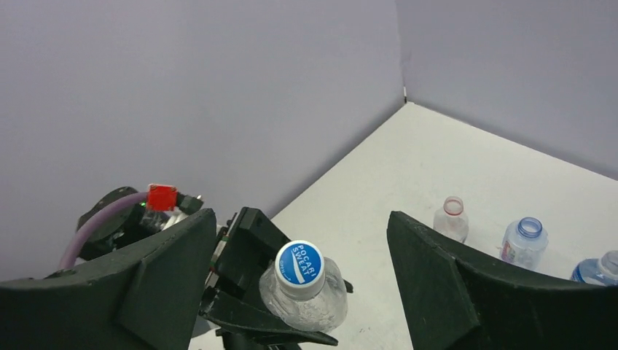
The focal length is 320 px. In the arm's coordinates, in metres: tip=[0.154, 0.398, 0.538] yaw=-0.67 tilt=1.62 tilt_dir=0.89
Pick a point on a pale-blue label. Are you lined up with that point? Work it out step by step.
Pale-blue label: pixel (299, 262)
Going straight down, the gripper lands at: (327, 264)
Error right in the picture: about -0.017 m
Error up in the picture: about 0.002 m
Picture right, in the arm's axes = (cos(yaw), sin(yaw)) = (cos(-0.67), sin(-0.67)) = (0.784, -0.621)
Picture up, in the arm's axes = (-sin(yaw), cos(yaw)) = (0.621, 0.784)
Move = error right * picture right + error up * picture up = -0.017 * (0.784, -0.621) + 0.002 * (0.621, 0.784) = (-0.012, 0.012) m
Goal = tip + move = (0.154, 0.398) + (-0.012, 0.012) = (0.142, 0.410) m
Distance to move = sqrt((-0.012)^2 + 0.012^2) = 0.017 m
Lined up (within 0.02 m)? 0.017 < 0.02, so yes
